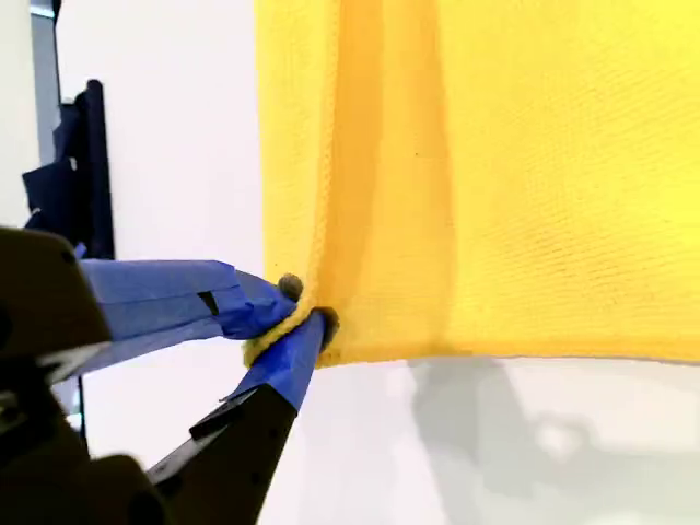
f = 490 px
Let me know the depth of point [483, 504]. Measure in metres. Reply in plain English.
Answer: The depth is 0.171 meters.
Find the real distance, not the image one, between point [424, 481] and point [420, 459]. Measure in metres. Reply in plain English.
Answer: Around 0.009 meters, point to point.
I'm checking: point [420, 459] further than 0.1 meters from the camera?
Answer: yes
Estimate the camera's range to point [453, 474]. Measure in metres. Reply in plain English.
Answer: About 0.180 meters.
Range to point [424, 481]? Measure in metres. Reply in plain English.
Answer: It's about 0.191 meters away.
